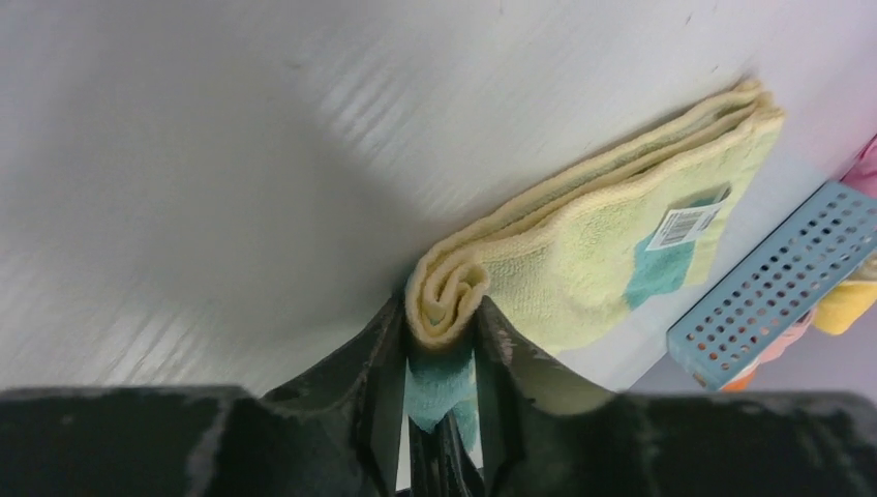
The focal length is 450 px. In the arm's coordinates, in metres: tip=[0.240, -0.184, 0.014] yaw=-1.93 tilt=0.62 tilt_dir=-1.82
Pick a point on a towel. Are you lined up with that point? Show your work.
Towel: at (552, 256)
Going straight down, the gripper lands at: (439, 305)
Offset right in the image ≈ 0.047 m
Offset up in the image ≈ 0.000 m
Image right, in the arm's axes = (cos(yaw), sin(yaw)) = (cos(-1.93), sin(-1.93)) = (-0.352, -0.936)
Image up, in the arm's axes = (-sin(yaw), cos(yaw)) = (0.936, -0.352)
Move = offset right × image right + offset up × image up = 0.047 × (-0.352, -0.936) + 0.000 × (0.936, -0.352) = (-0.017, -0.044) m
Goal = tip + move = (0.240, -0.184) + (-0.017, -0.044) = (0.223, -0.228) m
Length of the move = √((-0.017)² + (-0.044)²) = 0.047 m
Lined up (within 0.02 m)? 0.047 ≥ 0.02, so no
